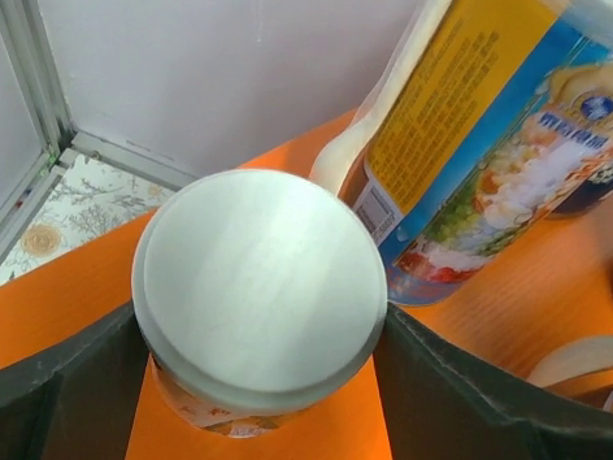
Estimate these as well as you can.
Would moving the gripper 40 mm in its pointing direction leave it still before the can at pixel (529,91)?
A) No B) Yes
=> A) No
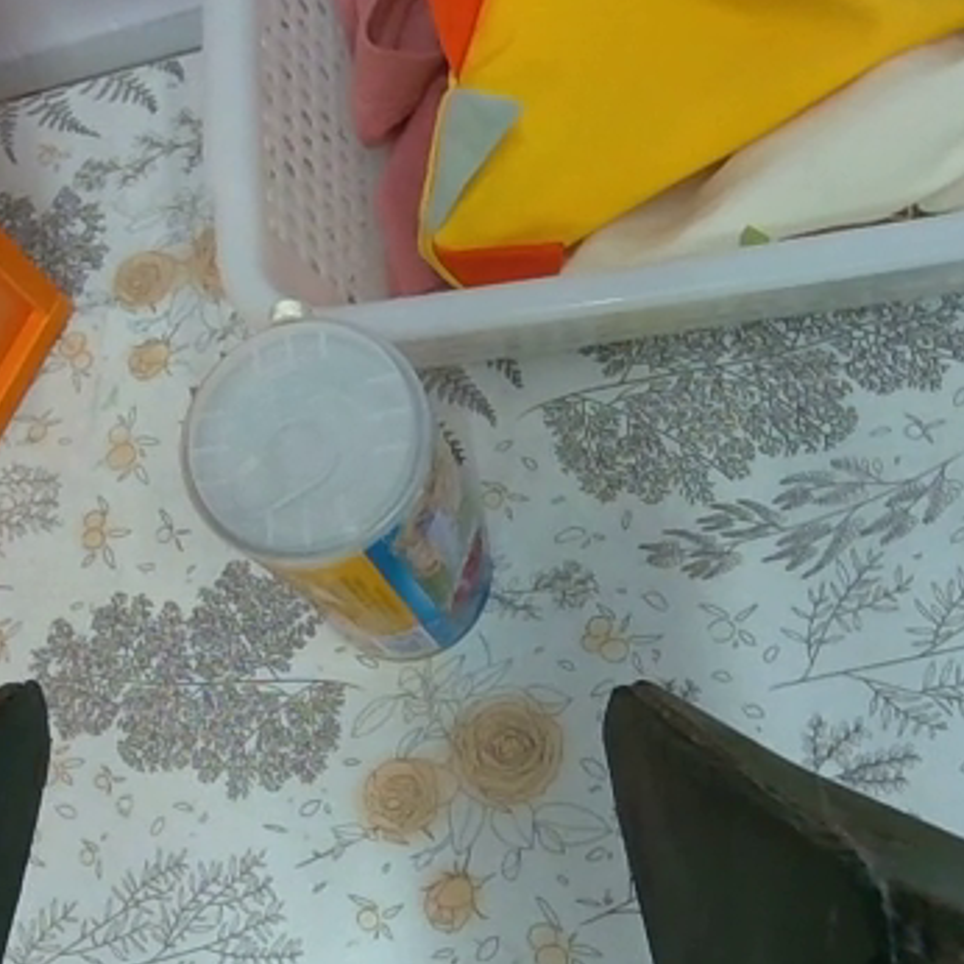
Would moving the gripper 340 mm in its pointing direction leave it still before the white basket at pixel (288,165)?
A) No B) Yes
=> A) No
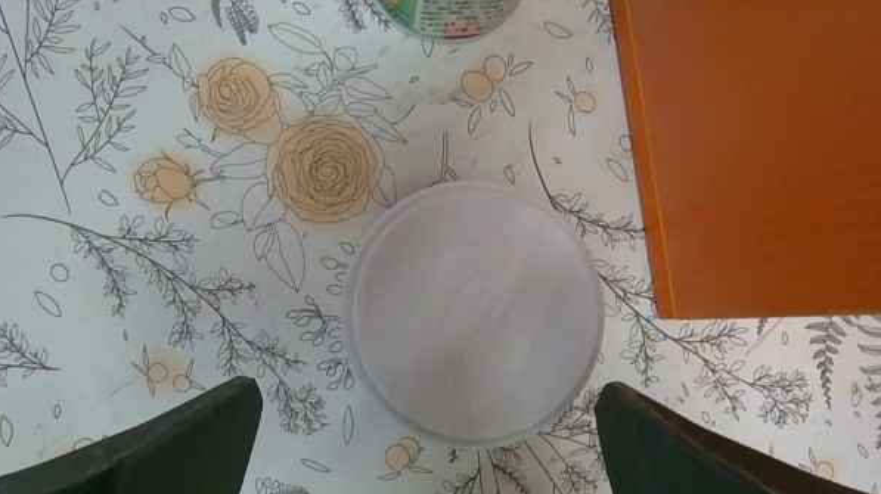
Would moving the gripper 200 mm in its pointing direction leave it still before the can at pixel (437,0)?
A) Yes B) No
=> B) No
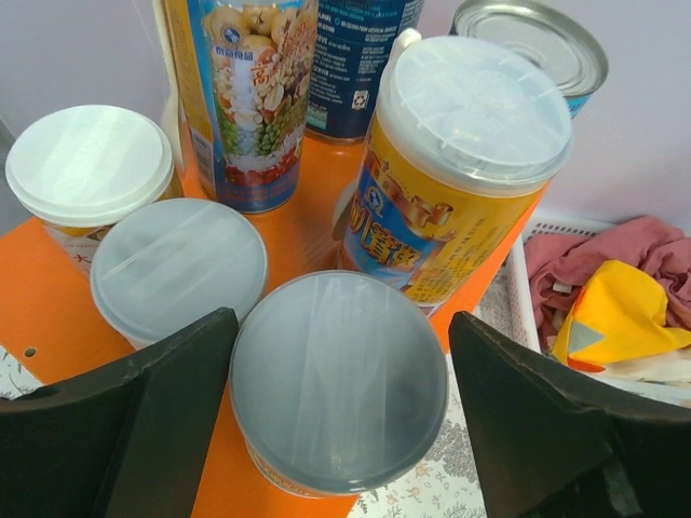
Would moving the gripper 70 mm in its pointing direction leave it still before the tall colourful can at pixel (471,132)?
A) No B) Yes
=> A) No
